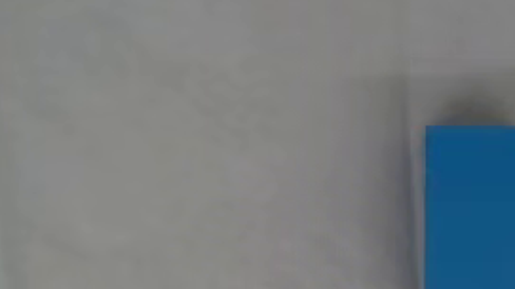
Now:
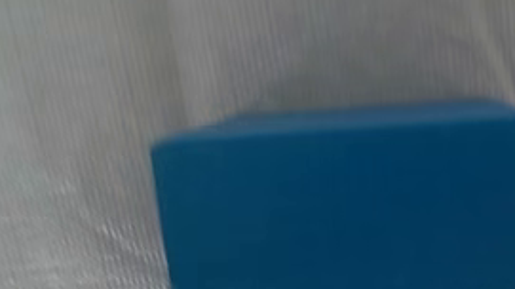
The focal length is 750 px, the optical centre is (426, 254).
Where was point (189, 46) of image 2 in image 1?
[412, 104]
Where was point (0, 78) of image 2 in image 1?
[339, 110]
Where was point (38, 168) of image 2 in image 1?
[347, 145]
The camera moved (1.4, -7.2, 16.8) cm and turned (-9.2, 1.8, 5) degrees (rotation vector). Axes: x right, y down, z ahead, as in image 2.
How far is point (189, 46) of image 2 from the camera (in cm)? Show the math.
In image 1: (412, 104)
Lens distortion: small
Without the rotation = (412, 104) rotated by (9.2, -1.8, -5) degrees = (368, -24)
Disparity in x = 368 - 189 = 179 px
Pixels from centre = 368 - 426 = -58 px
Depth = (focal length * move right - pixels from centre * move ahead) / disparity = (750 * 1.4 - (-58) * 16.8) / 179 = (1050 - (-974.4)) / 179 = 2024.4 / 179 = 11.3 cm
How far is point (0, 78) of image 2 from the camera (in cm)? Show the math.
In image 1: (339, 110)
Lens distortion: small
Without the rotation = (339, 110) rotated by (9.2, -1.8, -5) degrees = (292, -11)
Disparity in x = 292 - 0 = 292 px
Pixels from centre = 292 - 426 = -134 px
Depth = (focal length * move right - pixels from centre * move ahead) / disparity = (750 * 1.4 - (-134) * 16.8) / 292 = (1050 - (-2251.2)) / 292 = 3301.2 / 292 = 11.3 cm
